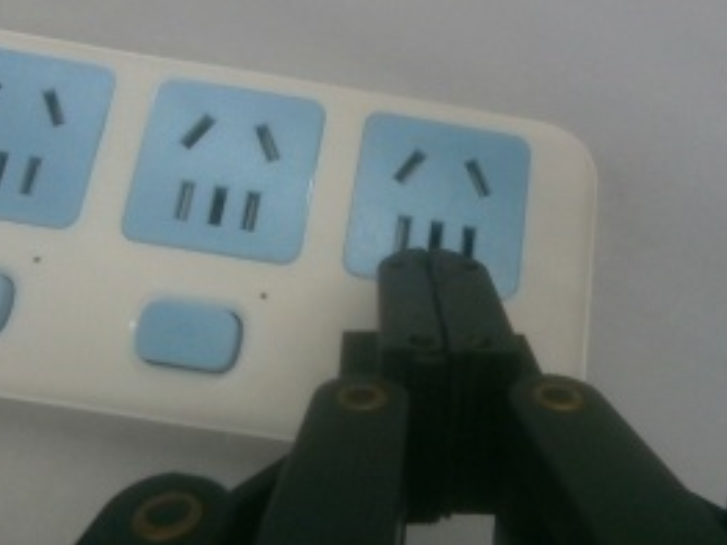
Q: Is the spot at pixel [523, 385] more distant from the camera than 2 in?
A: yes
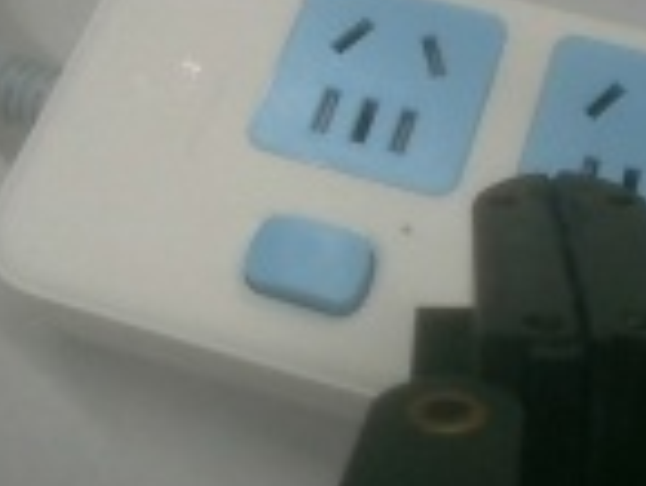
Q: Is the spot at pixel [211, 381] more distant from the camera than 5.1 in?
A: yes
